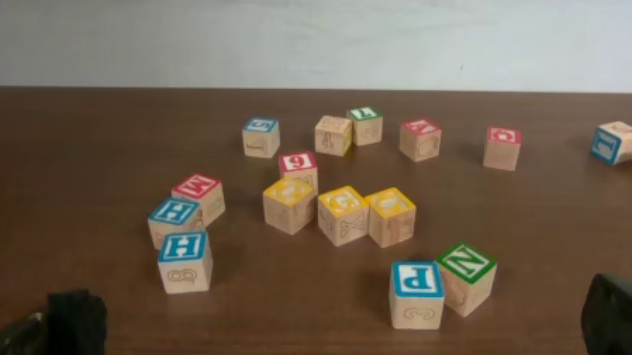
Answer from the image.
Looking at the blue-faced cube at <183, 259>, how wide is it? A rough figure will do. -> 3 centimeters
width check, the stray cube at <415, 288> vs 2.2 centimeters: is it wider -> yep
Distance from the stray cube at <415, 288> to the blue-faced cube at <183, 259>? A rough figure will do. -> 15 centimeters
